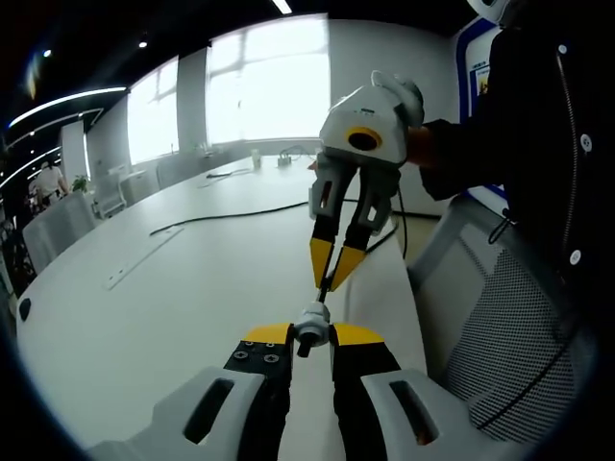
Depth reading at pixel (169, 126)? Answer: 246.7 cm
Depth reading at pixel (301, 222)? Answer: 52.8 cm
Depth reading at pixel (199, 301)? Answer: 27.7 cm
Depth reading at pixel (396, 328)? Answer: 23.3 cm
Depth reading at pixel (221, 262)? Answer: 37.2 cm
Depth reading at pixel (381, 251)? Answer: 40.2 cm
